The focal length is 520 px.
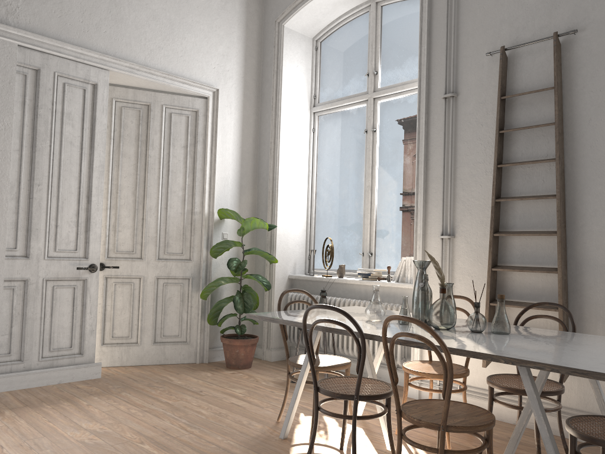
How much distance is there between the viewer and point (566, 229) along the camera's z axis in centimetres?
362

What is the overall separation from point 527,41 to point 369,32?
2103 millimetres

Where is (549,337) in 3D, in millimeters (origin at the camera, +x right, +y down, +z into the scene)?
(1301, 560, 2763)

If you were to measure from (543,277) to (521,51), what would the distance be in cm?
168

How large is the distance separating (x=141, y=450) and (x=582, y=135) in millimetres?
3487

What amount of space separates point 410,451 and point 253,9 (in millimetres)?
4991

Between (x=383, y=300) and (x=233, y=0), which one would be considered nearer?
(x=383, y=300)

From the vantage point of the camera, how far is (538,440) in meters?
2.94

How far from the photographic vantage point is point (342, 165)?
582 cm

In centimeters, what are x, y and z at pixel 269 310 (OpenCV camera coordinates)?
(-36, 87, 578)

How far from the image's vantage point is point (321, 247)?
597 centimetres

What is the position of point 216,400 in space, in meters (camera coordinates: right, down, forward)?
(-0.68, 1.33, 4.14)

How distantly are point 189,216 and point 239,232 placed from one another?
0.57 metres

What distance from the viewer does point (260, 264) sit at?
595cm

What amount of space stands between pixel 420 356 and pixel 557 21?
2.75 meters

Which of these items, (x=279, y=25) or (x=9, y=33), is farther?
(x=279, y=25)

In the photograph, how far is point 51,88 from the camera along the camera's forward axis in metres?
4.50

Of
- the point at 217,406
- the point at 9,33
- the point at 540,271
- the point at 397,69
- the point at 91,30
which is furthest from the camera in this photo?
the point at 397,69

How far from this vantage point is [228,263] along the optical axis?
5.17 metres

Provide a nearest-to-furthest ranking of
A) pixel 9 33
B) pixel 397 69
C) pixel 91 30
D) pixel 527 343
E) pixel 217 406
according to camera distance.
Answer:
pixel 527 343, pixel 217 406, pixel 9 33, pixel 91 30, pixel 397 69

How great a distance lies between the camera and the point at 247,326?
595 cm

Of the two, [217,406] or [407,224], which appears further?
[407,224]

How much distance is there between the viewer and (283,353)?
581 centimetres
